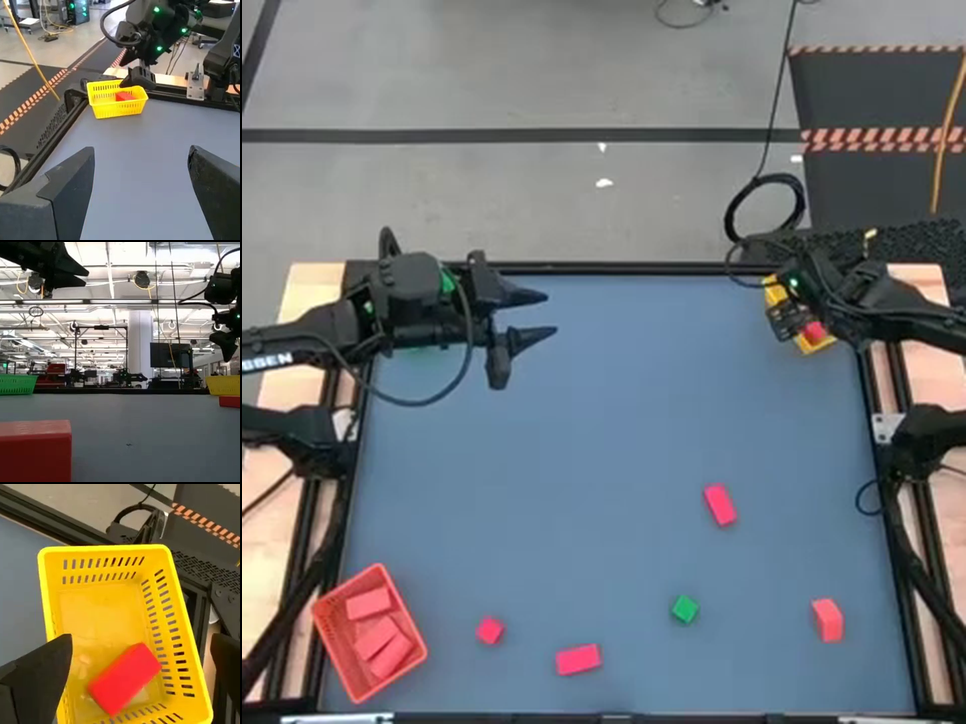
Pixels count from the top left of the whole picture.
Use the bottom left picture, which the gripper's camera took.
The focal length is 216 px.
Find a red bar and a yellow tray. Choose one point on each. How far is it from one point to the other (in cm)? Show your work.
Red bar: at (124, 678), depth ≈ 18.1 cm
Yellow tray: at (119, 632), depth ≈ 21.8 cm
Offset in the image plane ≈ 3.4 cm
Depth offset = 21.8 − 18.1 = 3.7 cm
Straight-line distance = √(offset in the image plane² + depth offset²) = √(3.4² + 3.7²) = 5.0 cm
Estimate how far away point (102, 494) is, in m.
1.318
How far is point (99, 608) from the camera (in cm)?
21.9
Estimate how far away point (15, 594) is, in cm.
19.9
